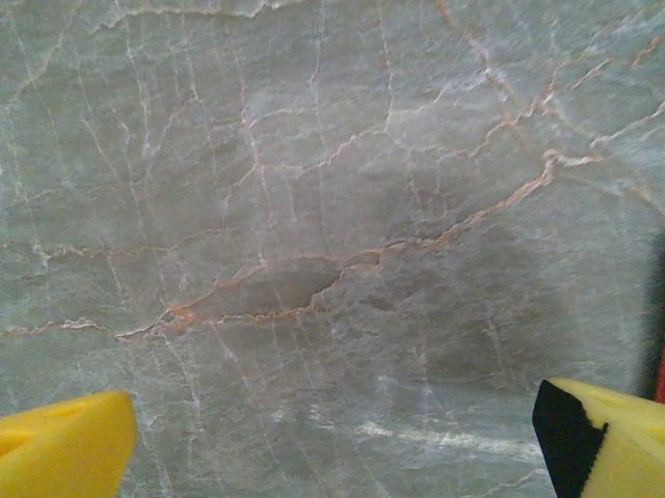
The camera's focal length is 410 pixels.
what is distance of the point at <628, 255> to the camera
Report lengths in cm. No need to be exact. around 11 cm
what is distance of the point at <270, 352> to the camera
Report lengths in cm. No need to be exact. around 13 cm
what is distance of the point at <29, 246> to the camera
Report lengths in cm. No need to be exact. around 15 cm
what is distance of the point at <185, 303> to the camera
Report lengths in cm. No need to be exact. around 14 cm
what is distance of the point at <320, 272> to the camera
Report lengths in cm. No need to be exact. around 13 cm
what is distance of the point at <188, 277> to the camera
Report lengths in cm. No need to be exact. around 14 cm
